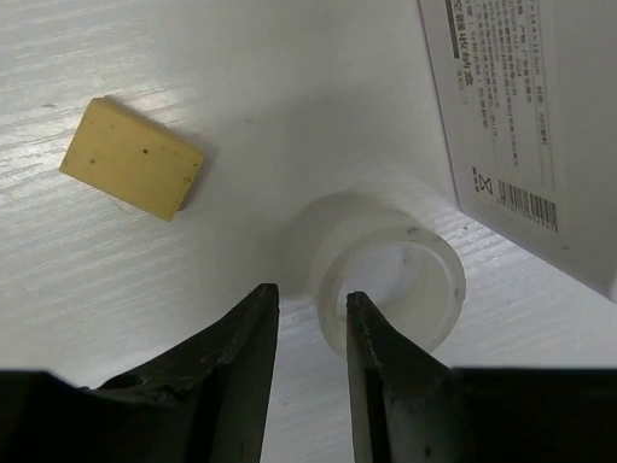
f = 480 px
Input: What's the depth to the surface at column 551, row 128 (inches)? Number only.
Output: 4.0
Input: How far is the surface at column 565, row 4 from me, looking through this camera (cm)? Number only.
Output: 8.4
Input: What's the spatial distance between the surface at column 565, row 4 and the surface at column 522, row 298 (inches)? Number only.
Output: 4.9
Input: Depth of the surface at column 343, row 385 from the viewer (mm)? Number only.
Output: 178
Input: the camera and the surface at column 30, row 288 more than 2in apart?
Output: yes
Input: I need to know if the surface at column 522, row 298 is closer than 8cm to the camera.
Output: no
